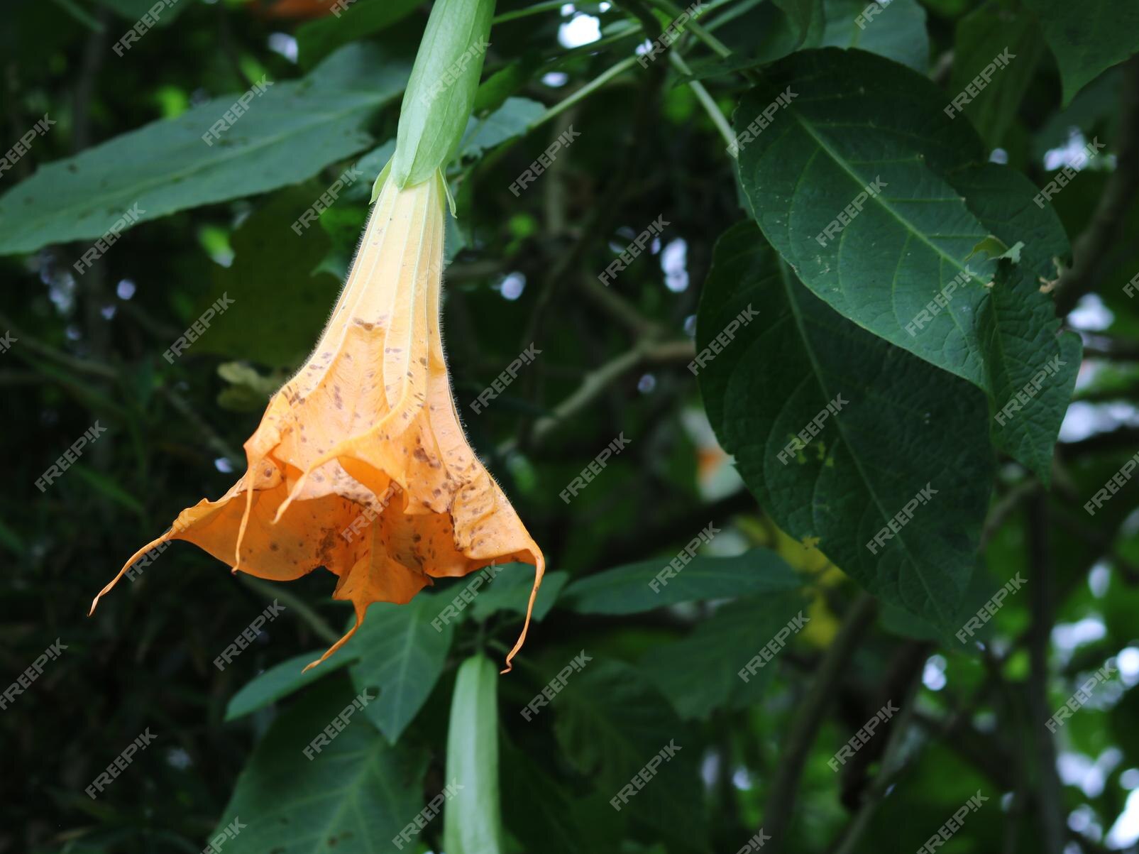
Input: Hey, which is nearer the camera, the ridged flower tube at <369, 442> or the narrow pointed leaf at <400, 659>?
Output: The ridged flower tube.
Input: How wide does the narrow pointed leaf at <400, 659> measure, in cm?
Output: Roughly 4.1 centimetres.
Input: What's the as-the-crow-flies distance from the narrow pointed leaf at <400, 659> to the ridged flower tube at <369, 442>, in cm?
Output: Roughly 21.3 centimetres.
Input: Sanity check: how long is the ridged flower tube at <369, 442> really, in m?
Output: Roughly 0.155 metres.
